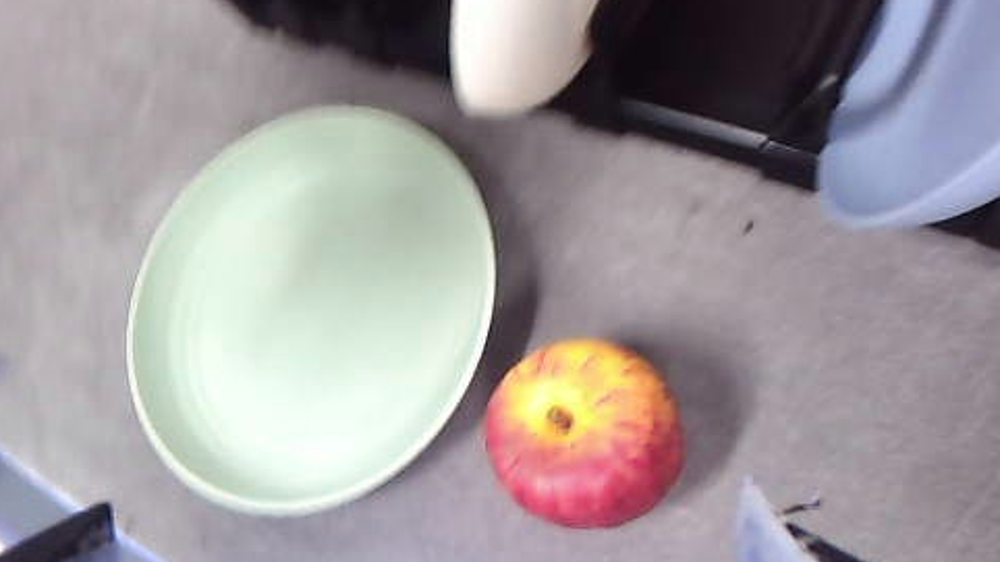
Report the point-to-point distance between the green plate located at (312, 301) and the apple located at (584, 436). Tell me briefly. Somewhere around 17.9 centimetres.
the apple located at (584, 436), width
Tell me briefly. The apple located at (584, 436): about 7.1 centimetres.
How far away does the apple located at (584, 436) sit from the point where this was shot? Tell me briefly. Close to 33.4 centimetres.
